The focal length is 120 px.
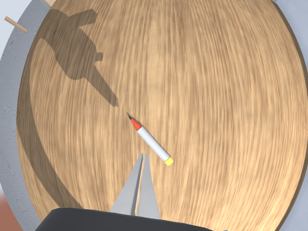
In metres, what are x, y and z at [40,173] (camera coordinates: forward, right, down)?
(0.235, -0.353, 0.178)

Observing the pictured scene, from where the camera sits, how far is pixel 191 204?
20.7 cm

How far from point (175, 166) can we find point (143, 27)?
0.297m

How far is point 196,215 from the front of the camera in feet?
0.671

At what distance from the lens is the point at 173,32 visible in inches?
8.77

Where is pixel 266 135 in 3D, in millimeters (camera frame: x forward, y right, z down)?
(200, 263, 48)

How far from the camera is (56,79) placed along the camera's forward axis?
0.238 metres

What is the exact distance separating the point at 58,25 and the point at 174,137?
0.507 meters

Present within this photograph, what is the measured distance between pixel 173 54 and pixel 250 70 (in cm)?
18.1

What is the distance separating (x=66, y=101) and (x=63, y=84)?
4.5 centimetres

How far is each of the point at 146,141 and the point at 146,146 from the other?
0.016 m

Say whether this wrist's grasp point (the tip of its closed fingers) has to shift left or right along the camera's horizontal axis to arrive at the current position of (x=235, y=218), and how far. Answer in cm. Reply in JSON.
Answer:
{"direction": "right", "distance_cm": 23.3}

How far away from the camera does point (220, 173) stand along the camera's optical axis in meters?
0.206

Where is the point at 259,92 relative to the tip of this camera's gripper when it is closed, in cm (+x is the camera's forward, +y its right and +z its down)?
(6.6, 25.2, -10.1)

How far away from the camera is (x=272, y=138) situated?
7.80 inches

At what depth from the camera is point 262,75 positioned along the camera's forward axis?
0.674ft

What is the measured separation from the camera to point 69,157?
228 mm

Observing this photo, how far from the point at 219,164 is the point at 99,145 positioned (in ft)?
0.795

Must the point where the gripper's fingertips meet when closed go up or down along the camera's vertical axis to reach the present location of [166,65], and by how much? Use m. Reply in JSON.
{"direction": "up", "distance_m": 0.146}

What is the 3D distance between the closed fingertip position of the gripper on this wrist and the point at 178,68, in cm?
17.1

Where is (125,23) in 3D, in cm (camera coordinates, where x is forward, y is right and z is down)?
(23.1, -6.8, -22.0)

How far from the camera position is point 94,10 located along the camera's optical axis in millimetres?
241
